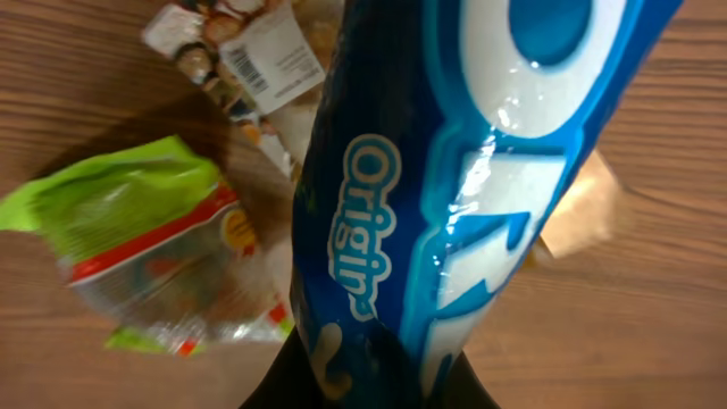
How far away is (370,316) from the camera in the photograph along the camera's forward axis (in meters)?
0.060

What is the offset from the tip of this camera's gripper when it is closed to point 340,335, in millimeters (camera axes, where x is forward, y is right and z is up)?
(-32, -3, 11)

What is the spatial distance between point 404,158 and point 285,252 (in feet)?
0.726

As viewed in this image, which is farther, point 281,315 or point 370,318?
point 281,315

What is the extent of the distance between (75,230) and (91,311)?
0.463 feet

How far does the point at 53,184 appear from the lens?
0.182 metres

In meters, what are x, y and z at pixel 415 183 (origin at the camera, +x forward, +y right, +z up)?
(0.056, 0.008, 0.003)

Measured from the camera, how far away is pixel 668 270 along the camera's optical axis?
0.293m

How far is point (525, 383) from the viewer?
0.347m

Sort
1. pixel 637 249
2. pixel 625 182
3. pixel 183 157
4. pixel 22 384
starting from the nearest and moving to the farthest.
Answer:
pixel 183 157
pixel 625 182
pixel 637 249
pixel 22 384

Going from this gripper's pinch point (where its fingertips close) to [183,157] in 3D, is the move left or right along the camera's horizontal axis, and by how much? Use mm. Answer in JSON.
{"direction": "left", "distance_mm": 86}

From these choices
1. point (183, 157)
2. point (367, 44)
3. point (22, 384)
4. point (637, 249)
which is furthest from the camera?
point (22, 384)

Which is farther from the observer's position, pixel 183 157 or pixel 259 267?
pixel 259 267

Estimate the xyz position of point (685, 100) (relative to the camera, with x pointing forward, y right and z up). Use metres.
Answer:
(0.230, 0.202, 0.066)

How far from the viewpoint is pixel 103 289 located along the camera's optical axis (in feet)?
0.592

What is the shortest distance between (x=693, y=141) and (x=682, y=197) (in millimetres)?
42

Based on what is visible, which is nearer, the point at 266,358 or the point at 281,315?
the point at 281,315

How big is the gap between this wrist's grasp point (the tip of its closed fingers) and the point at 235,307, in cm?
13.4

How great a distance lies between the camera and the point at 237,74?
196mm

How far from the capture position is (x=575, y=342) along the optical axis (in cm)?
32.4

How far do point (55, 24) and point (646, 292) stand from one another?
444 mm

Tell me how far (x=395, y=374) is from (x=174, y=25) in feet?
0.642

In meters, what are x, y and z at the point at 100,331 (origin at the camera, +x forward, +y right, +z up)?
(0.288, -0.208, -0.099)

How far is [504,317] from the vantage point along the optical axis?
1.003 feet

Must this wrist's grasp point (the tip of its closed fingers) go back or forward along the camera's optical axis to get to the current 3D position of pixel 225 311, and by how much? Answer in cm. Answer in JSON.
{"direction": "forward", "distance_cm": 10.8}

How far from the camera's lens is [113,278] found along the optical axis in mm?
183
